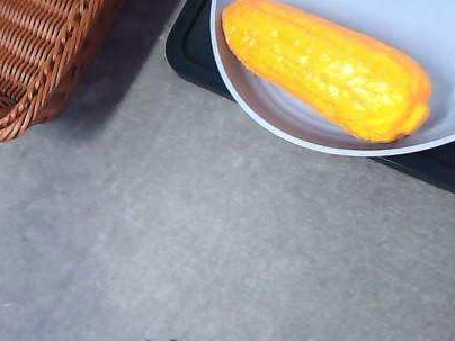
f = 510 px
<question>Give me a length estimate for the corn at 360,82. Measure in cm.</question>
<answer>approx. 14 cm</answer>
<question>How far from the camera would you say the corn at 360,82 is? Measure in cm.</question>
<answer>approx. 26 cm</answer>
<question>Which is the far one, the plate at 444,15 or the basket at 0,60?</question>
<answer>the basket</answer>
